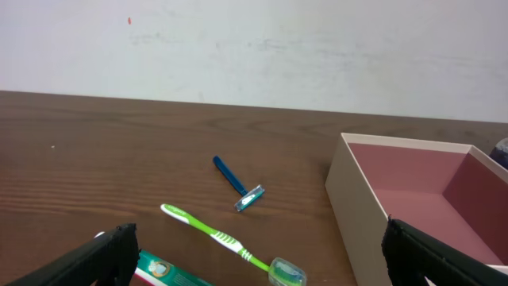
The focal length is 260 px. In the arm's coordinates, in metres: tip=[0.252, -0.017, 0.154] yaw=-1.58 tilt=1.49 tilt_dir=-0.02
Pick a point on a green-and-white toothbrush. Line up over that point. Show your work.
Green-and-white toothbrush: pixel (290, 271)
Going straight down, the gripper lands: below the picture
Offset right in the picture ≈ 0.051 m
Offset up in the picture ≈ 0.081 m
Picture right, in the arm's axes = (cos(yaw), sin(yaw)) = (cos(-1.58), sin(-1.58)) = (-0.009, -1.000)
Picture up, in the arm's axes = (-sin(yaw), cos(yaw)) = (1.000, -0.009)
Move = offset right * picture right + offset up * picture up = 0.051 * (-0.009, -1.000) + 0.081 * (1.000, -0.009) = (0.081, -0.052) m
Goal = tip + move = (0.252, -0.017) + (0.081, -0.052) = (0.333, -0.069) m
Length of the move = sqrt(0.081^2 + (-0.052)^2) = 0.096 m
Already lined up (within 0.02 m)? 0.096 >= 0.02, so no
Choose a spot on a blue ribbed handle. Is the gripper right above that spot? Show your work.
Blue ribbed handle: pixel (226, 171)
Going straight down, the gripper lands: below the picture
Offset right in the picture ≈ -0.023 m
Offset up in the picture ≈ 0.241 m
Picture right, in the arm's axes = (cos(yaw), sin(yaw)) = (cos(-1.58), sin(-1.58)) = (-0.009, -1.000)
Picture up, in the arm's axes = (-sin(yaw), cos(yaw)) = (1.000, -0.009)
Move = offset right * picture right + offset up * picture up = -0.023 * (-0.009, -1.000) + 0.241 * (1.000, -0.009) = (0.241, 0.021) m
Goal = tip + move = (0.252, -0.017) + (0.241, 0.021) = (0.493, 0.004) m
Length of the move = sqrt(0.241^2 + 0.021^2) = 0.242 m
Lined up (within 0.02 m)? 0.242 >= 0.02, so no
